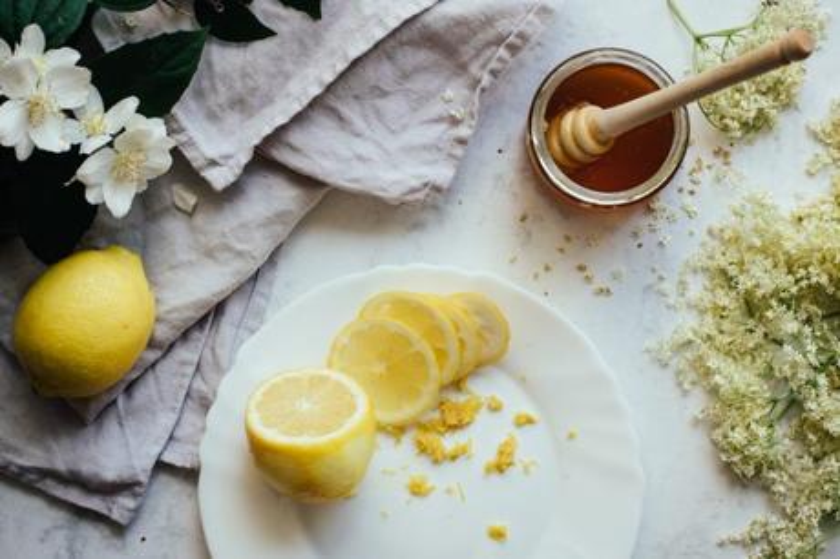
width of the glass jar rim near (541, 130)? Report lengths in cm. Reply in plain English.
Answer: A gripper closing on the glass jar rim near (541, 130) needs an opening of about 7.9 cm.
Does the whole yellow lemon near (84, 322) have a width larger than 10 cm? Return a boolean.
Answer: false
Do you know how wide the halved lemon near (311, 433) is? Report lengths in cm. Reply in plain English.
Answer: Measured across, the halved lemon near (311, 433) comes to 6.2 cm.
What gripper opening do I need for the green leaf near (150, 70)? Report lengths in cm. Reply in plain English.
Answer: From the image, the width of the green leaf near (150, 70) is estimated at 3.6 cm.
